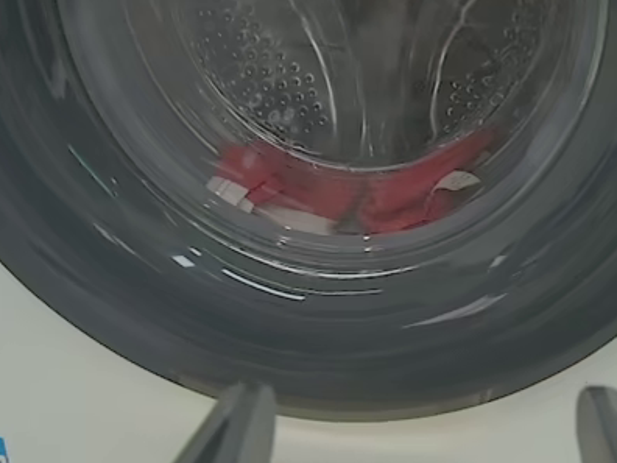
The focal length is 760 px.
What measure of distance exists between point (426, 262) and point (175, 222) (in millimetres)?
148

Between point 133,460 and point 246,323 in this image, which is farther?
point 133,460

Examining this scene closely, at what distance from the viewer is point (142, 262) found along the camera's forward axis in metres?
0.45

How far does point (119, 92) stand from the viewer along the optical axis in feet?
1.51

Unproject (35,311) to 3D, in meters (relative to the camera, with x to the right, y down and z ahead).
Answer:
(-0.167, 0.051, 0.502)

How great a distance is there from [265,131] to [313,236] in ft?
0.24

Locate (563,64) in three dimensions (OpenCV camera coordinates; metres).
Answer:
(0.139, -0.091, 0.412)

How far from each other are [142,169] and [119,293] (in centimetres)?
7.3

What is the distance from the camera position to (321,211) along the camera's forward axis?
490 mm

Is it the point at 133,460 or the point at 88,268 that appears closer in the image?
the point at 88,268

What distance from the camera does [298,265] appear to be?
0.47 m

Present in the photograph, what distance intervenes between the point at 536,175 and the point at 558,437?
0.18 m

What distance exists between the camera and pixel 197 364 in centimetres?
45.9

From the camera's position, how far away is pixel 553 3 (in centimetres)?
40.4

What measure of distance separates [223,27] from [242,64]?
23mm

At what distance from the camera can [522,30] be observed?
1.383ft

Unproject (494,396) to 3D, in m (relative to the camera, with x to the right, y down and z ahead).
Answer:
(0.110, 0.098, 0.437)

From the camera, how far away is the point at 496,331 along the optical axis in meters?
0.42

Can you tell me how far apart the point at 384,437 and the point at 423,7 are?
0.888 feet

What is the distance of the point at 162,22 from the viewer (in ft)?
1.50
